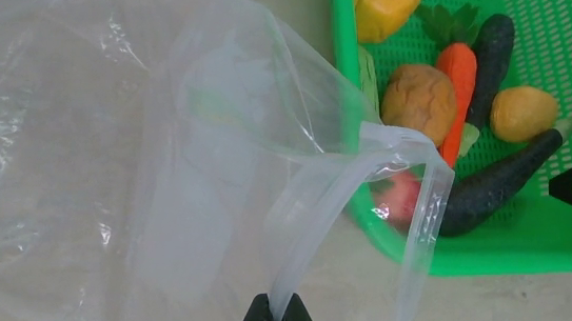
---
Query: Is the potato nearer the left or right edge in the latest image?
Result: Right
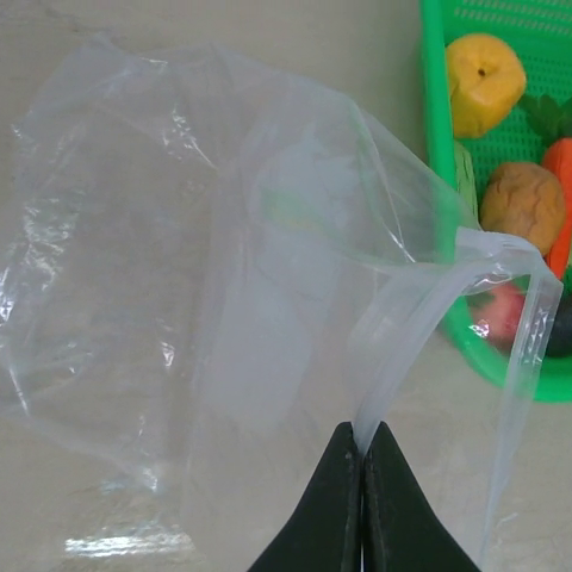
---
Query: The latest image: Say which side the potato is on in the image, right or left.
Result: Right
